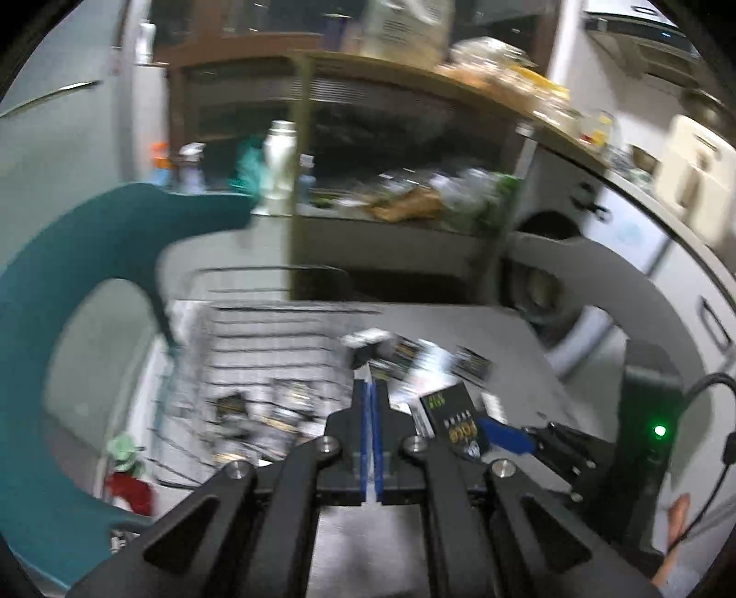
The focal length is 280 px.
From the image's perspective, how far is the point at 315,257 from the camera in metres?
1.009

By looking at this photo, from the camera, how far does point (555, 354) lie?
711 millimetres

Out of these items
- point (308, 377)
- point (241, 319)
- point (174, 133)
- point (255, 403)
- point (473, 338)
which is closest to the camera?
point (255, 403)

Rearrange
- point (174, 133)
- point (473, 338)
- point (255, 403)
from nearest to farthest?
point (255, 403), point (473, 338), point (174, 133)

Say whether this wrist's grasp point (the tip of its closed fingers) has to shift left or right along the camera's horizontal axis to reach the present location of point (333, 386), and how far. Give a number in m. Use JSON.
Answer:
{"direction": "left", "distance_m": 0.043}

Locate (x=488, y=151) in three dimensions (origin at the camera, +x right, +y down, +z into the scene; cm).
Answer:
(52.6, -68.5, 97.4)

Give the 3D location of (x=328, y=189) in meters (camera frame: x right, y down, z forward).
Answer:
(-0.140, -0.469, 1.003)

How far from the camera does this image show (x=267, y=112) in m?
0.774

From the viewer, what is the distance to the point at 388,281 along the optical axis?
1.128m

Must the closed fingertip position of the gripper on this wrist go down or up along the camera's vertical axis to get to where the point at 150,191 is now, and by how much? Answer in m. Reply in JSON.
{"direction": "up", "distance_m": 0.201}

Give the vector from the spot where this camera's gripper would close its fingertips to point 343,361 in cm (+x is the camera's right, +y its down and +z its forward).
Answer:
(-3.1, 3.8, 28.2)

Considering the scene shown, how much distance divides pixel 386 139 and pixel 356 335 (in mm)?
860

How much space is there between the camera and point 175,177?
0.797 meters

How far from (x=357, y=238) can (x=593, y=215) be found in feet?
2.579

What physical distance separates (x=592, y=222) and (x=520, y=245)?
0.374 metres

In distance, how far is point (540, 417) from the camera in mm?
388

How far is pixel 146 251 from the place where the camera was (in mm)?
306

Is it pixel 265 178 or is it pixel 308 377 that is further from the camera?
pixel 265 178

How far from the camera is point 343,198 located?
95.0 centimetres

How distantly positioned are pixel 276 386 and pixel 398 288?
863 mm

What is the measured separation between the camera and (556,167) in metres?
0.664

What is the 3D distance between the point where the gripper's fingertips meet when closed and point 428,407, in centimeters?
6.8

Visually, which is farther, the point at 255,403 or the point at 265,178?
the point at 265,178

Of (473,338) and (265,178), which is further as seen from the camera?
(265,178)

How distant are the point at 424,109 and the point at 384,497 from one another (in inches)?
45.41

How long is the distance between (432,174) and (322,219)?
481 millimetres

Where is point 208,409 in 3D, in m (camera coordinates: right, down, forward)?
(-0.205, 0.127, 0.312)
